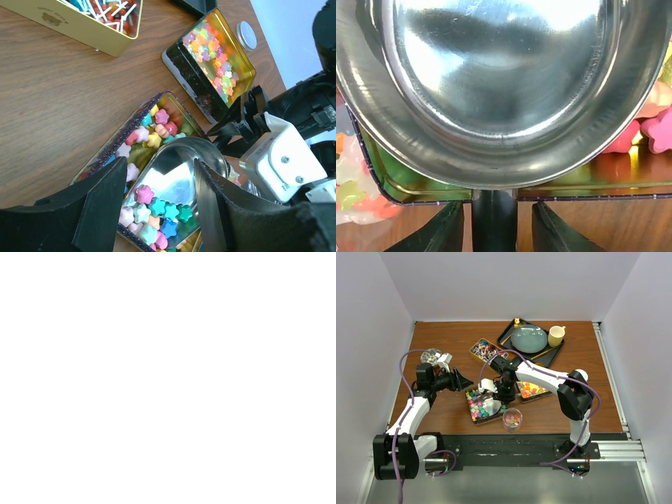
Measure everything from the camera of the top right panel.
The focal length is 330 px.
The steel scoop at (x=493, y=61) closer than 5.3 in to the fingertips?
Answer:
yes
